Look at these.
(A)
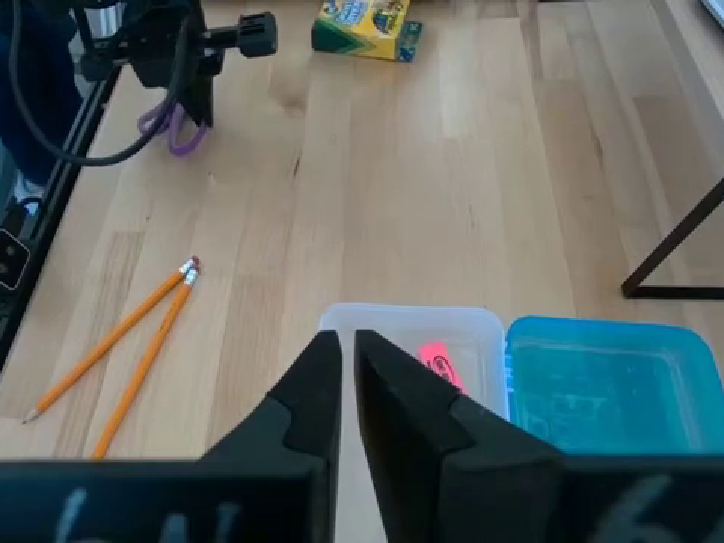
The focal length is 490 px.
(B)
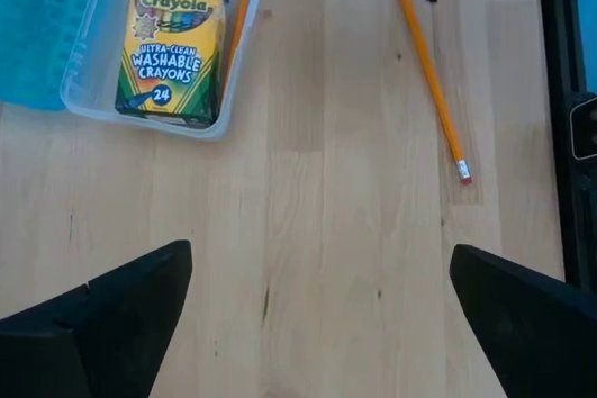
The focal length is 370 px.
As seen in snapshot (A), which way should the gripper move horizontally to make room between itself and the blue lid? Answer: Left
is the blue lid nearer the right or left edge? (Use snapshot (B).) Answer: Left
